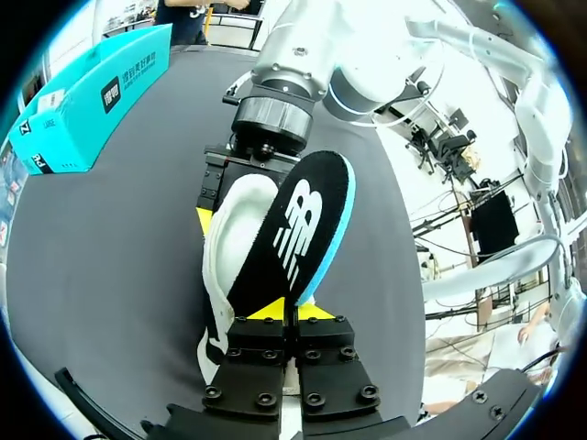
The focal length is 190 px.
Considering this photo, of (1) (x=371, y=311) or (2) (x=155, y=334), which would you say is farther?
(1) (x=371, y=311)

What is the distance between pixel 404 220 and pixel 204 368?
0.48 meters

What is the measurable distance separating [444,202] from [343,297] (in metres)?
2.97

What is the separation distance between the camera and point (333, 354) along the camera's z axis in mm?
67

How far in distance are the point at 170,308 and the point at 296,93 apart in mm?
282

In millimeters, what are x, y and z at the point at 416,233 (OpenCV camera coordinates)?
(902, 64, 1193)

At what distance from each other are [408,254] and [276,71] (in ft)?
1.36

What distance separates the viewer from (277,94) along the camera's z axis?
0.16m

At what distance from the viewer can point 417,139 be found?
2503 millimetres

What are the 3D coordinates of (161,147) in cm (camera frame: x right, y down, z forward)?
(-22.0, -13.1, 25.5)

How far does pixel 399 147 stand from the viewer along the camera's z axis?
233.3 centimetres

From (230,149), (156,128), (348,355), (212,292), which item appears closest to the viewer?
(348,355)

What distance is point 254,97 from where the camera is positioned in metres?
0.13

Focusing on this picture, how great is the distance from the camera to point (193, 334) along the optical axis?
18.2 cm

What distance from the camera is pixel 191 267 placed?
0.701 ft

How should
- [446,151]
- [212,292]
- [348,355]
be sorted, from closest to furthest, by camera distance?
1. [348,355]
2. [212,292]
3. [446,151]

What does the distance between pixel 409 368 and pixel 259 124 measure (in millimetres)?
480

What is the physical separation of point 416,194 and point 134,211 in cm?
251.1

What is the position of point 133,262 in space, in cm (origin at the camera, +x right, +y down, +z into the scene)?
(-20.2, 4.9, 18.2)

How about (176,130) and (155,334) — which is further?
(176,130)

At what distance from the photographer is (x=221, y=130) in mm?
312

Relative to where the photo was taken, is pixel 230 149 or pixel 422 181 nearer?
pixel 230 149

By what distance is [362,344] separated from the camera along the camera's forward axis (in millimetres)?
254
